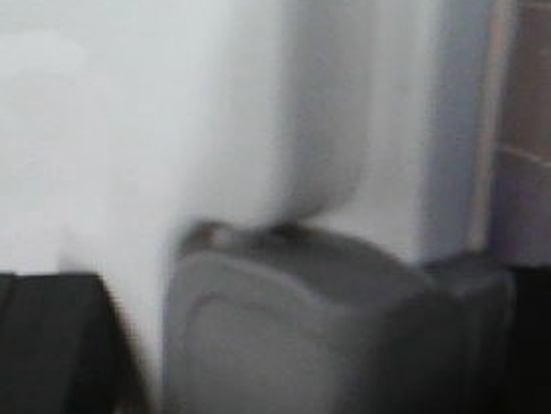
From the viewpoint of this photo, the grey latch @ <306, 401> is 3.4 inches away.
The distance of the grey latch @ <306, 401> from point <40, 389> is about 0.9 inches.
Relative to the camera, point <145, 111> sits at a depth of 4.1 inches.
In this image, the depth of point <357, 30> is roughly 3.3 inches.
Measured from the camera, point <498, 102> is 3.5 inches away.
